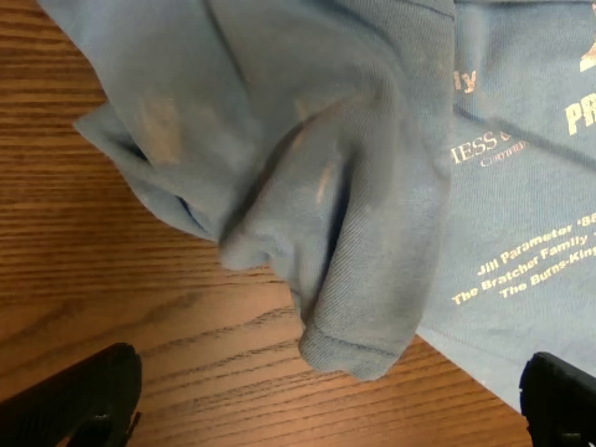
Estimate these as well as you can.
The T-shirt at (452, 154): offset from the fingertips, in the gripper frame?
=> right by 4.5 centimeters, up by 2.9 centimeters, forward by 7.7 centimeters
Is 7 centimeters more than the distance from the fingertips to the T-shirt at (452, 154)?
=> no
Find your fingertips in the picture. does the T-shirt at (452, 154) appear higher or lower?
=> higher
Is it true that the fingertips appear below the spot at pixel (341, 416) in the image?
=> no
